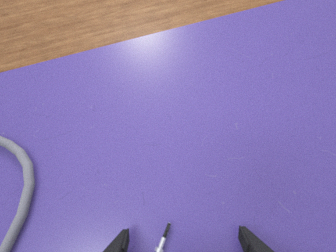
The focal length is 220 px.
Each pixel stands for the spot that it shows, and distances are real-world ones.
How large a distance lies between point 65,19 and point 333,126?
4.242ft

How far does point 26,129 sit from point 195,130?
0.131 meters

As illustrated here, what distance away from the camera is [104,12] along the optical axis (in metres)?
1.160

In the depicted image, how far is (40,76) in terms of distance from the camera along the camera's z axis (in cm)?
19.8

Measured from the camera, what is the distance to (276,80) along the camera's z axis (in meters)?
0.188

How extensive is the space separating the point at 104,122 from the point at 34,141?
53 millimetres

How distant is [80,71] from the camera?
7.83 inches

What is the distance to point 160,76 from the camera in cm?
19.4

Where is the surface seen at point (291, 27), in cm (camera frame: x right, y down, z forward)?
(12.3, -9.8, 21.3)

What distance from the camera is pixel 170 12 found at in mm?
1146

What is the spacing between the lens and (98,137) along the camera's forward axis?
17.2 centimetres

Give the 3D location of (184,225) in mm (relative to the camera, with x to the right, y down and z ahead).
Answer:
(11, 63, 144)

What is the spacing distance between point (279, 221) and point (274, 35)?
0.547 feet

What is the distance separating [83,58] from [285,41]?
0.190 m

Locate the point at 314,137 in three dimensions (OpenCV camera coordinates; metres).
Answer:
(0.112, 0.009, 0.165)

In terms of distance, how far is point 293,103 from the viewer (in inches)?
7.01

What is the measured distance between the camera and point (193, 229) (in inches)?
5.63
